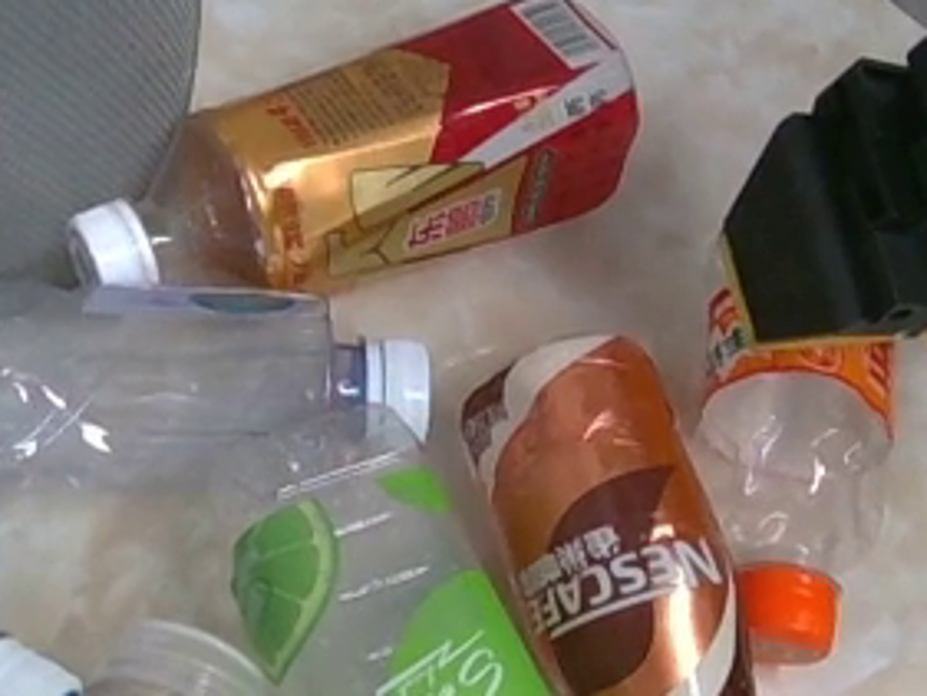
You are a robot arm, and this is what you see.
Q1. If this photo were rotated 90 degrees clockwise, would the red-label bottle at (390, 166) be below or above the brown Nescafe bottle at (635, 615)?
A1. Above.

Q2. If you cut the photo vertically between the brown Nescafe bottle at (635, 615) and the red-label bottle at (390, 166), would the red-label bottle at (390, 166) be on the left-hand piece?
A2. Yes.

Q3. Which of the green-label bottle at (404, 677) or the red-label bottle at (390, 166) would a wiper moving downward from the image's top border reach sooner?
A3. The red-label bottle.

